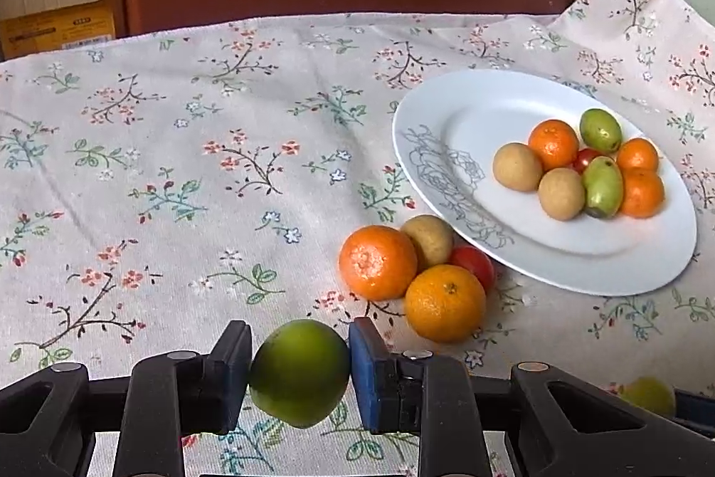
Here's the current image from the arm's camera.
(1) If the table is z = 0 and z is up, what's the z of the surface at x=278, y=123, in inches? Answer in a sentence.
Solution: Its height is 0.0 in.
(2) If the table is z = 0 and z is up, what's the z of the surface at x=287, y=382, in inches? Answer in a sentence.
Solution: Its height is 2.6 in.
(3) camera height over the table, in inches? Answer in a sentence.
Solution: The camera is at 7.6 in.
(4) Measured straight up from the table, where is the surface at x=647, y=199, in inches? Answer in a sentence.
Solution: It's 0.9 in up.
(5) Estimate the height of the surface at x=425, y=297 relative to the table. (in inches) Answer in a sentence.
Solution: It's 0.8 in up.
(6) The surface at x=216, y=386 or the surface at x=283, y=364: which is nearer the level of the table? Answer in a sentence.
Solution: It's the surface at x=283, y=364.
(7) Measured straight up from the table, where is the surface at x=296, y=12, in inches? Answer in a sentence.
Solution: Its height is 0.6 in.
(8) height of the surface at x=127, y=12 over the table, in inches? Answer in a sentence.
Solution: It's 0.9 in up.
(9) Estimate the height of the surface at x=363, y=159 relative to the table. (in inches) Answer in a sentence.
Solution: Its height is 0.0 in.
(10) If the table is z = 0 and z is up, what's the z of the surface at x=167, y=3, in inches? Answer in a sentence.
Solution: Its height is 1.3 in.
